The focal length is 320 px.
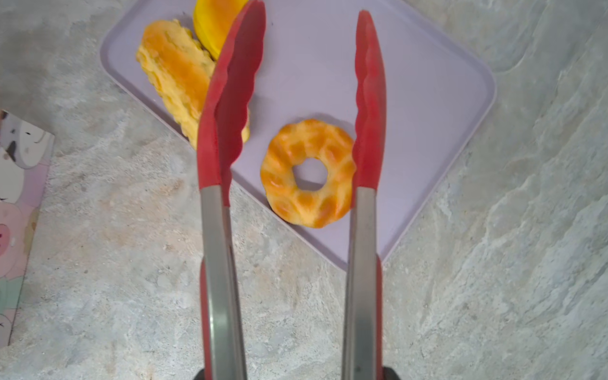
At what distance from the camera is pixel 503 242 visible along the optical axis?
350mm

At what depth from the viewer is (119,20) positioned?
1.180ft

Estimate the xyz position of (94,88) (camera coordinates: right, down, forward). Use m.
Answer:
(-0.235, -0.105, 0.359)

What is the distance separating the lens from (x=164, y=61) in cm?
31.9

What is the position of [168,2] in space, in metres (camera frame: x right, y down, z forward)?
(-0.157, -0.201, 0.375)

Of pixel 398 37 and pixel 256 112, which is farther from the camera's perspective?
pixel 398 37

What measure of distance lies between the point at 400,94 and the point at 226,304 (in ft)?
1.111

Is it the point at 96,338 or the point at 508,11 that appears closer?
the point at 96,338

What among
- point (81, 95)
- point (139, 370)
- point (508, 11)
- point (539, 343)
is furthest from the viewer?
point (508, 11)

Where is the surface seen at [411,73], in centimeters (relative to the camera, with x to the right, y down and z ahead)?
(12.1, -12.1, 37.5)

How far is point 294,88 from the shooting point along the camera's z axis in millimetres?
365

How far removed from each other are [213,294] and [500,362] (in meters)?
0.358

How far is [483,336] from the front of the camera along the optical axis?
33.2 centimetres

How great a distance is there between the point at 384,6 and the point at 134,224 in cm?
36.2

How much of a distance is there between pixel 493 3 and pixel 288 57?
0.253 meters

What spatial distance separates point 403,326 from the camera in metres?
0.330

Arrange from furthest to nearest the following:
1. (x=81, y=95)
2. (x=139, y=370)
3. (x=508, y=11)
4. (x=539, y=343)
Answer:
(x=508, y=11) > (x=81, y=95) > (x=539, y=343) > (x=139, y=370)

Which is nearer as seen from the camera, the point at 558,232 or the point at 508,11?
the point at 558,232

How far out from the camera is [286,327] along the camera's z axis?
32.4 centimetres

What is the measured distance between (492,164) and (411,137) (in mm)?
94

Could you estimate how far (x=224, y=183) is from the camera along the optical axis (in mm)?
99

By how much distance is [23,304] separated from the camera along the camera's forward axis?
31.5 centimetres

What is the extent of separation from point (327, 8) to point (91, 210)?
335 millimetres
